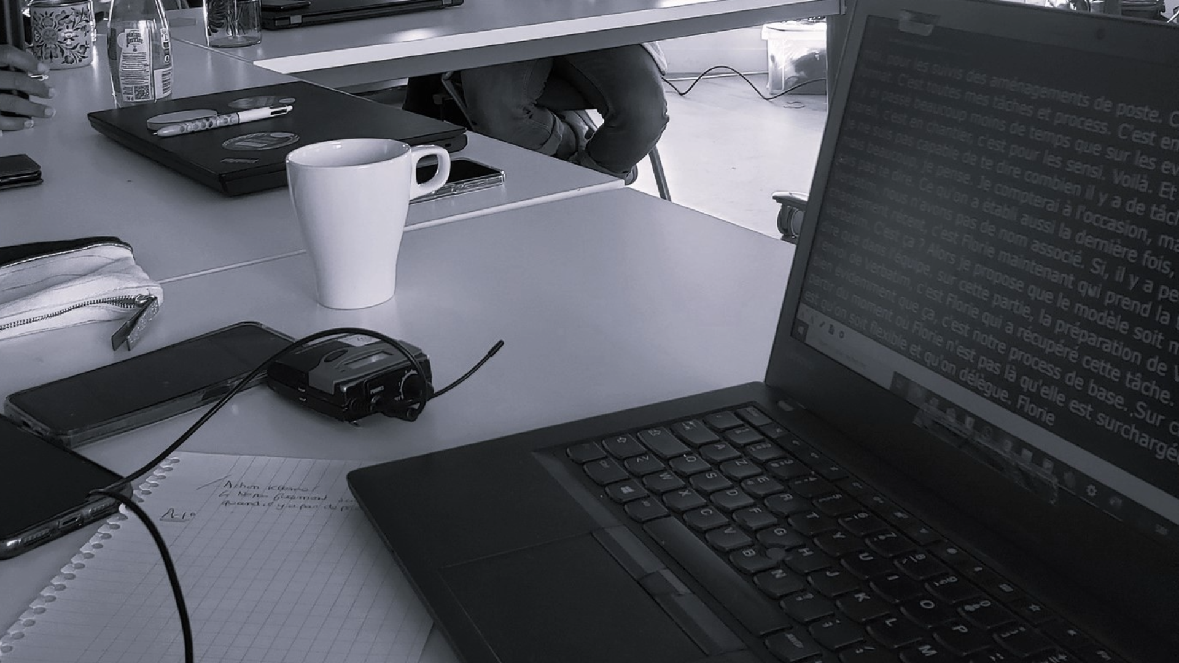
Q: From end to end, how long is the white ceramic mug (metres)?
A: 0.12 m.
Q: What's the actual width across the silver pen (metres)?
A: 0.01 m.
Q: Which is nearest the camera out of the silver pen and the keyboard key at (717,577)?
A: The keyboard key.
